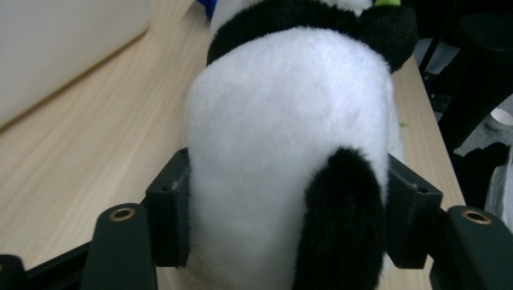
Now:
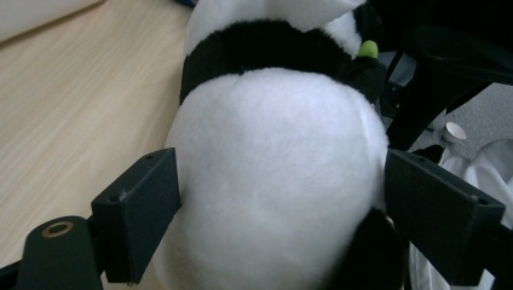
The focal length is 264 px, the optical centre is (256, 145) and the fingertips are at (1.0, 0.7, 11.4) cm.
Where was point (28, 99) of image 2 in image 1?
[92, 141]
